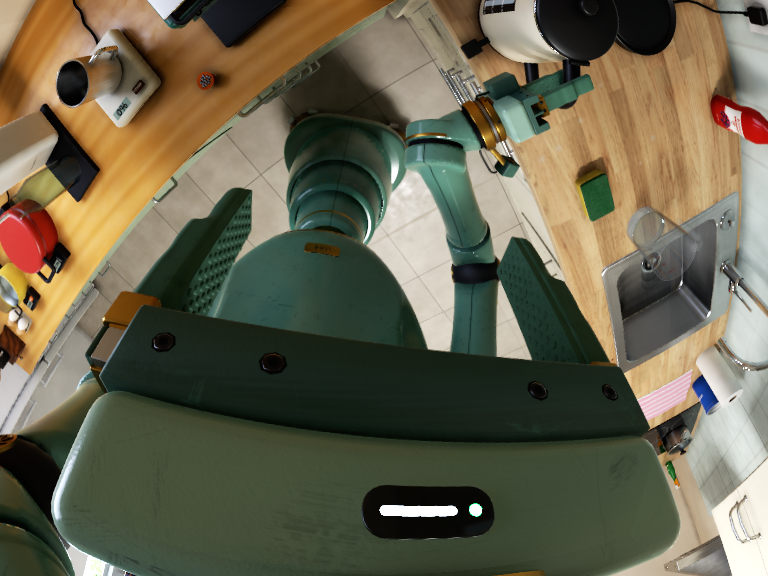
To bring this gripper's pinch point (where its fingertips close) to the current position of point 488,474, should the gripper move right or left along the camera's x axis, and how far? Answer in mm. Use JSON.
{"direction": "right", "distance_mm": 16}

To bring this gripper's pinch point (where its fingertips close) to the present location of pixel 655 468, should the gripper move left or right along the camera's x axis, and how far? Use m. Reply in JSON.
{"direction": "right", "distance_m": 0.055}

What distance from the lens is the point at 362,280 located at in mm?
590

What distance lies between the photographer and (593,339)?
10.4 centimetres

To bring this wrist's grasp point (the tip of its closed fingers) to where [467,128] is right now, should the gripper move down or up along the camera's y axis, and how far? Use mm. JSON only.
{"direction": "up", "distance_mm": 164}

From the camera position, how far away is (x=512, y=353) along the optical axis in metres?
2.338

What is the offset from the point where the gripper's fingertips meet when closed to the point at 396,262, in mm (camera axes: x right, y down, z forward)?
(64, -107, 1714)

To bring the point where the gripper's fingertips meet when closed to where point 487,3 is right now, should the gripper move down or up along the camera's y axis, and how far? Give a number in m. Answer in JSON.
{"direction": "up", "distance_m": 0.403}

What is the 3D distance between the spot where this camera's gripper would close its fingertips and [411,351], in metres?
0.090

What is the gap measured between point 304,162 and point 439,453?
106.9 centimetres

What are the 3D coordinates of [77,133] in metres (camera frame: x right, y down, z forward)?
(-0.723, -0.365, 0.591)

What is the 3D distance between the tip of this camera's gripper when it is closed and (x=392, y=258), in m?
1.703

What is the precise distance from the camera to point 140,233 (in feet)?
5.548

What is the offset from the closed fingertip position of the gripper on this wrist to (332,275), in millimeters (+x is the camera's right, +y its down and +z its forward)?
(-80, 4, 418)

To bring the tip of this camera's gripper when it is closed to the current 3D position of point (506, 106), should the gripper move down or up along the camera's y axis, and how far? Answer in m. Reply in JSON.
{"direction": "up", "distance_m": 0.178}

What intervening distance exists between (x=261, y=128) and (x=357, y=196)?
80.4cm

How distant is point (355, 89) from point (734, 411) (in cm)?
216.6

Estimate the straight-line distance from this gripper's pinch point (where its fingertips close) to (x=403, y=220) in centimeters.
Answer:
159.6

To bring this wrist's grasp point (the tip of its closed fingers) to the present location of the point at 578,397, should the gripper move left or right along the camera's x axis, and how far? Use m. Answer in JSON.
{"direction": "right", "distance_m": 0.041}

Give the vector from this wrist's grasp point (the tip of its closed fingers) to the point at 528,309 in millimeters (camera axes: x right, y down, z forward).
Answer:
(55, 32, -21)
